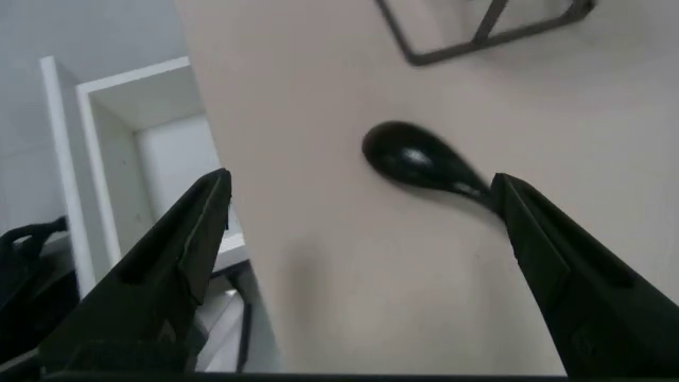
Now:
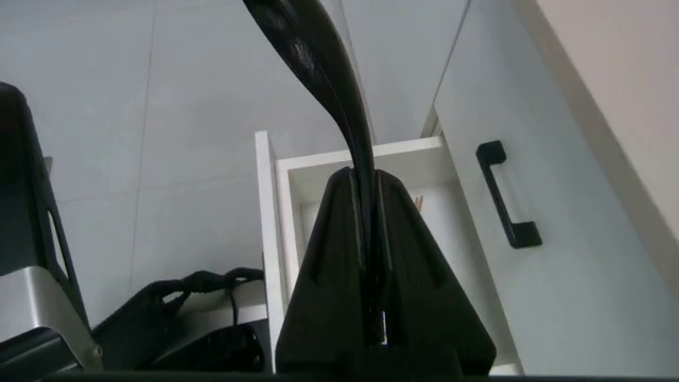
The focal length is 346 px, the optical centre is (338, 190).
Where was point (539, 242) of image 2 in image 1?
hidden
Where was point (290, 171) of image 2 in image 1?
[92, 94]
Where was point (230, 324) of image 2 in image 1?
hidden
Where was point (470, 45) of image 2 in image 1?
out of view
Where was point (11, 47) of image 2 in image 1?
out of view
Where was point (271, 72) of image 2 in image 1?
[125, 16]
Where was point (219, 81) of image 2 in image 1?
[68, 30]
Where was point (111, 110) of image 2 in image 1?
out of view
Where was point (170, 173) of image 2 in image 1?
[31, 133]
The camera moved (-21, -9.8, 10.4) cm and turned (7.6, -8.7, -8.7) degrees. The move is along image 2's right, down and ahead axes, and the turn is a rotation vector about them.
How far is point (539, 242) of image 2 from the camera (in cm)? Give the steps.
Same point in image 1: hidden, so can't triangulate
Estimated depth ≈ 27.6 cm
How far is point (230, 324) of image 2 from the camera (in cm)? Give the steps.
Same point in image 1: hidden, so can't triangulate
Estimated depth ≈ 69.7 cm
